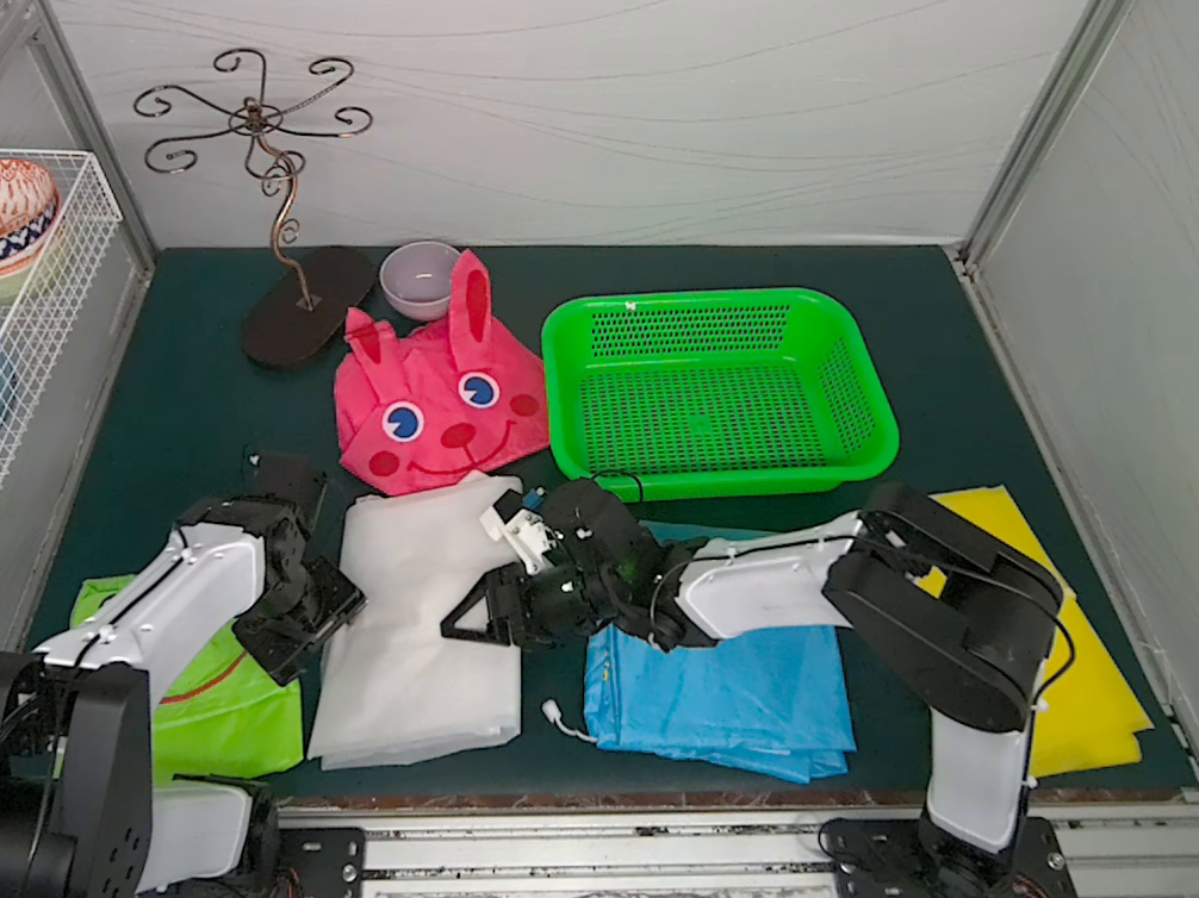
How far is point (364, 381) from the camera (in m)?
1.072
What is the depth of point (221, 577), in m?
0.581
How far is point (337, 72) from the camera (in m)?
0.965
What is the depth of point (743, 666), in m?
0.849
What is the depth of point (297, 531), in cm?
68.6
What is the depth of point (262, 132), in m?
0.920
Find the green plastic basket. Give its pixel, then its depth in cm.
(715, 388), 108.8 cm
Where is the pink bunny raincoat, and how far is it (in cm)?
(426, 398), 105.4 cm
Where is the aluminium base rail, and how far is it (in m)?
(442, 875), 0.768 m
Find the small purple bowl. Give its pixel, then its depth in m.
(415, 269), 1.145 m
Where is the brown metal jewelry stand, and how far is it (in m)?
(318, 292), 1.163 m
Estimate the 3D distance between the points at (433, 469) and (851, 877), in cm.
55.7
